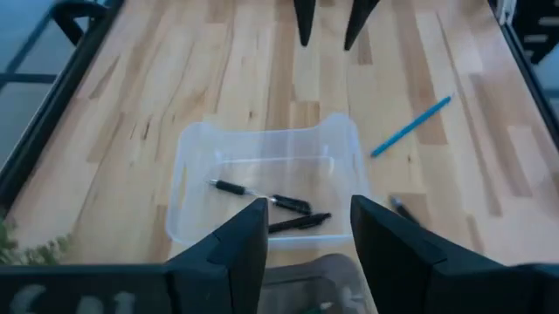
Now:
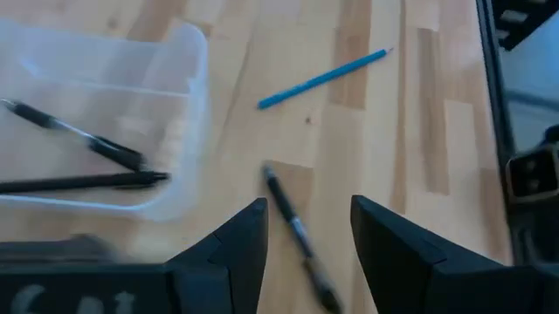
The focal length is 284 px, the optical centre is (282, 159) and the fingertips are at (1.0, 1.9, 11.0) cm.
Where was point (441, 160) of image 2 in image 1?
[518, 171]
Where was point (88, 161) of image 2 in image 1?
[273, 213]
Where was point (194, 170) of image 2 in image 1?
[349, 207]
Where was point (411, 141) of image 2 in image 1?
[491, 162]
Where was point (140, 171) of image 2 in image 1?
[311, 214]
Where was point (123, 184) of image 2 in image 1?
[303, 224]
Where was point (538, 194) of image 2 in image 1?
out of view
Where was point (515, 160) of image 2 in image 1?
out of view
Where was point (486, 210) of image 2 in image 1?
out of view
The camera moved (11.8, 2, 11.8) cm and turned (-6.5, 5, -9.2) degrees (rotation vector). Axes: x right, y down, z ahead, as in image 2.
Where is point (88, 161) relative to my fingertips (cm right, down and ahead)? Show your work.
Same point in image 1: (273, 213)
Lens distortion: small
Without the rotation = (273, 213) rotated by (6.5, -5, 9.2) degrees = (243, 176)
Shift in x = 243 - 88 = 155 px
Pixels from centre = 243 - 282 = -39 px
Depth = (focal length · move right - pixels from centre · move ahead) / shift = (284 · 11.8 - (-39) · 11.8) / 155 = (3351.2 - (-460.2)) / 155 = 3811.4 / 155 = 24.6 cm
Right of the camera ≈ -17.0 cm
Down from the camera ≈ 0.2 cm
Offset = (right, down, depth) - fingertips = (-17.0, 0.2, 24.6) - (1.0, 1.9, 11.0) = (-18.0, -1.7, 13.6) cm
Would closing now pinch that exact spot? no
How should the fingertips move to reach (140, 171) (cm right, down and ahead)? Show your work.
Same point in image 1: (311, 214)
Lens distortion: small
Without the rotation = (311, 214) rotated by (6.5, -5, 9.2) degrees = (280, 183)
Shift in x = 280 - 140 = 140 px
Pixels from centre = 280 - 282 = -2 px
Depth = (focal length · move right - pixels from centre · move ahead) / shift = (284 · 11.8 - (-2) · 11.8) / 140 = (3351.2 - (-23.6)) / 140 = 3374.8 / 140 = 24.1 cm
Right of the camera ≈ -12.2 cm
Down from the camera ≈ 1.0 cm
Offset = (right, down, depth) - fingertips = (-12.2, 1.0, 24.1) - (1.0, 1.9, 11.0) = (-13.2, -0.9, 13.1) cm
Would closing now pinch that exact spot? no
